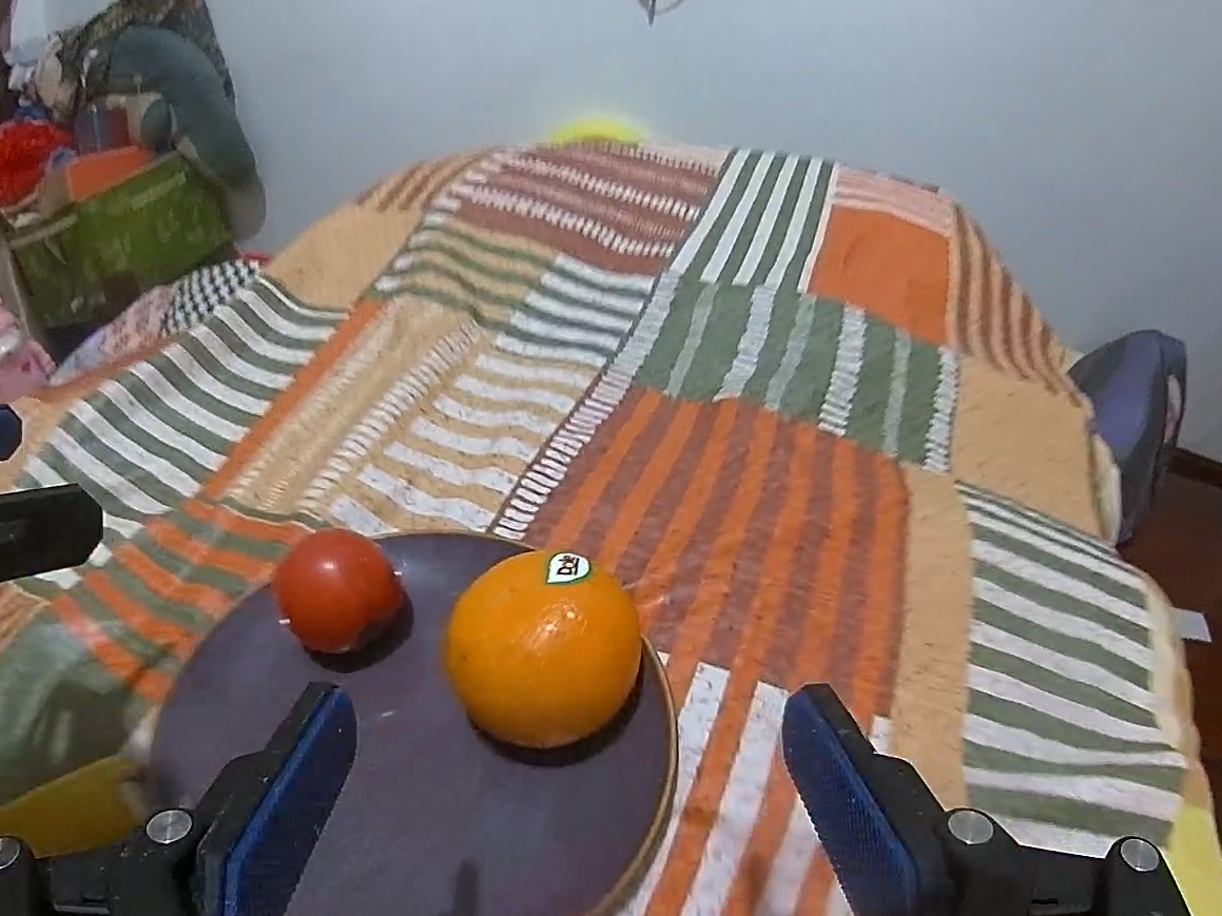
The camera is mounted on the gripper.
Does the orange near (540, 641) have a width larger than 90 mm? no
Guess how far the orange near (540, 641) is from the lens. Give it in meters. 0.194 m
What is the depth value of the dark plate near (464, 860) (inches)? 7.5 in
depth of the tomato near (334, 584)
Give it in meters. 0.231 m
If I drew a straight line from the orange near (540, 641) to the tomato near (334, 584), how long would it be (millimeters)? 87 mm
